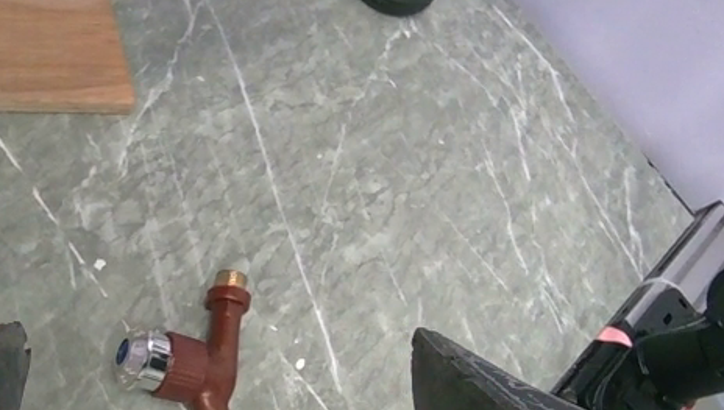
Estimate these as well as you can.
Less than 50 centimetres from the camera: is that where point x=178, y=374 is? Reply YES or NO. YES.
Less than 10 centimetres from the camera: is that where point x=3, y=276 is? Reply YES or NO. NO.
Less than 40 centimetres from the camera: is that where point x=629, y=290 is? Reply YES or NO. NO.
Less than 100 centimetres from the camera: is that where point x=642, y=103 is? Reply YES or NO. YES.
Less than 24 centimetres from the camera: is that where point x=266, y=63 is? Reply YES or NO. NO.
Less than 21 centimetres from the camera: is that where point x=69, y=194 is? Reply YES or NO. NO.
